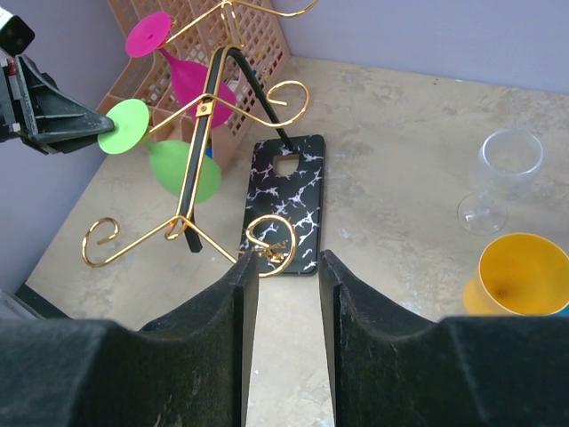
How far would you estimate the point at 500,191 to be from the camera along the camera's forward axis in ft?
1.295

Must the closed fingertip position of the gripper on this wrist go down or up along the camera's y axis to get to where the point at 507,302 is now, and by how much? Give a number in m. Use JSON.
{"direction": "down", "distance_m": 0.088}

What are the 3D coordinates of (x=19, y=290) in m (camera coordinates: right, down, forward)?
(-0.601, 0.160, 0.762)

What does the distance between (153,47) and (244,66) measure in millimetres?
120

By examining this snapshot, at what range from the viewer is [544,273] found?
1.217ft

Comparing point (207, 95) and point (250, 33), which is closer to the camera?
point (207, 95)

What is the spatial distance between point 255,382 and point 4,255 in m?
0.621

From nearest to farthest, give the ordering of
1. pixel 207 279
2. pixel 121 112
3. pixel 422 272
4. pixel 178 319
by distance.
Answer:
pixel 178 319 < pixel 121 112 < pixel 422 272 < pixel 207 279

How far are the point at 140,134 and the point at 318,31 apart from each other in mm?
459

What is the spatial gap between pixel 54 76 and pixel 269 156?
1.615ft

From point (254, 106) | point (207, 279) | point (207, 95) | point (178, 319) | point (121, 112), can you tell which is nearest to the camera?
point (178, 319)

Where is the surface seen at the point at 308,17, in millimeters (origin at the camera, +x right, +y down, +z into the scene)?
(34, -389, 671)

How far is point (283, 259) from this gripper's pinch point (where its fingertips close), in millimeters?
430

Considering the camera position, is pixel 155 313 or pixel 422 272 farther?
pixel 155 313

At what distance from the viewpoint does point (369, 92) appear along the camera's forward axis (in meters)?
0.677

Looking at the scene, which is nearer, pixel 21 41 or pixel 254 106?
pixel 21 41

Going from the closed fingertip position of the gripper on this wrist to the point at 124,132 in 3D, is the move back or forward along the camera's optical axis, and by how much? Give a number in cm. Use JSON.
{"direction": "forward", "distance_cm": 26.3}

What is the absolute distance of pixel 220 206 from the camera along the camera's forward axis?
2.229 feet

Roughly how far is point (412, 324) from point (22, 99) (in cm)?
47.7

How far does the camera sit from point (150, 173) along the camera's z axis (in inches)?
30.29

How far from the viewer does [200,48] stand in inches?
29.72

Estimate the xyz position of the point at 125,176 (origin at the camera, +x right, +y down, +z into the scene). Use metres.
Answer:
(-0.374, -0.094, 0.788)

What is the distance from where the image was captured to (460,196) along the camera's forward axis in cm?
55.1

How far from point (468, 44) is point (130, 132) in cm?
53.9

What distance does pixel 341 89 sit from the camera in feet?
2.293

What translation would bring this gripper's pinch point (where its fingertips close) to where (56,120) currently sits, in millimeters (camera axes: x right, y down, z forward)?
(-271, -129, 251)

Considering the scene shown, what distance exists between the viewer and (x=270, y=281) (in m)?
0.591
